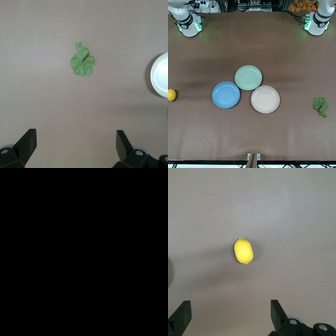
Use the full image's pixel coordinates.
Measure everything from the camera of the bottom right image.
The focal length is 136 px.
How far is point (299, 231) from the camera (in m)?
0.478
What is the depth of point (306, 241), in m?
0.483
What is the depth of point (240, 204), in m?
0.468
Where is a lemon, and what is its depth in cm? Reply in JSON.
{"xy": [243, 250], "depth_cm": 43.8}
